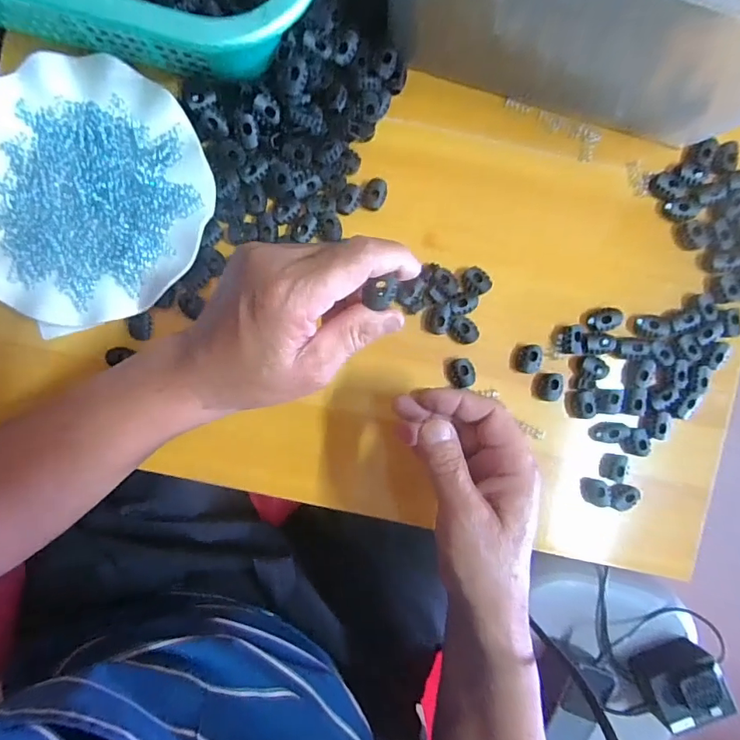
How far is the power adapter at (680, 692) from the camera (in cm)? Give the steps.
Opposite edges: (664, 640), (698, 728)
True size ≈ 11.0 cm
Size in pixels = √((698 − 664)² + (728 − 640)²) = 94 px
Focal length ≈ 490 px
Distance from the camera = focal length × true size / size in pixels = 490 × 11.0 / 94 = 57.3 cm
